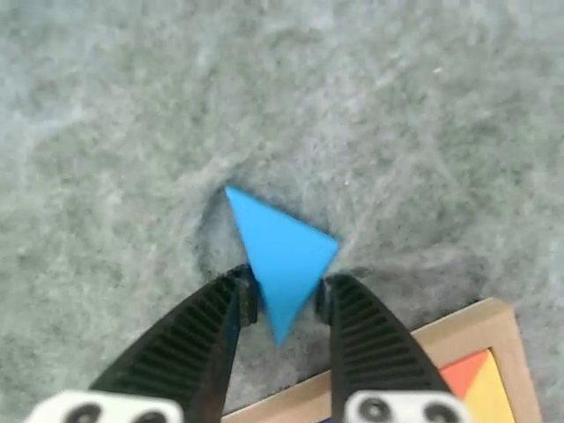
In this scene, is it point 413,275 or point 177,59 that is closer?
point 177,59

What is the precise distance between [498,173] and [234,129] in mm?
77

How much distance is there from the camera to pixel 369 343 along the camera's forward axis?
0.303 feet

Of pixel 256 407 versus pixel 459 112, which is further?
pixel 256 407

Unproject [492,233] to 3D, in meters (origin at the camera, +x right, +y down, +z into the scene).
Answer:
(0.065, 0.008, 0.122)

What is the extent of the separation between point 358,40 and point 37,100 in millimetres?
81

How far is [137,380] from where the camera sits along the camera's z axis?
80 mm

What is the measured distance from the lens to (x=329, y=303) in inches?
4.35

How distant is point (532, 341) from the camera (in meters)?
0.138

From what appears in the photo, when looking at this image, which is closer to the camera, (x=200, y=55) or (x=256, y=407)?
(x=200, y=55)

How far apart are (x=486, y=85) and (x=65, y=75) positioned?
0.355ft

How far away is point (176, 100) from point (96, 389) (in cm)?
6.7

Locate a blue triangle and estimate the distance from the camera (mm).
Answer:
(280, 251), 110 mm

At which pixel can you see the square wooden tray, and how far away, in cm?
(458, 329), 12.4 cm

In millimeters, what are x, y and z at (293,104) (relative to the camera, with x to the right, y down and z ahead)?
(4, -27, 105)

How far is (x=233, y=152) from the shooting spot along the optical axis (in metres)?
0.107

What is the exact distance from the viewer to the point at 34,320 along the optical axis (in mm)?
116

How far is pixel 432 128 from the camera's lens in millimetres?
110

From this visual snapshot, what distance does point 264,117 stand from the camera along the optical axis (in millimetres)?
105
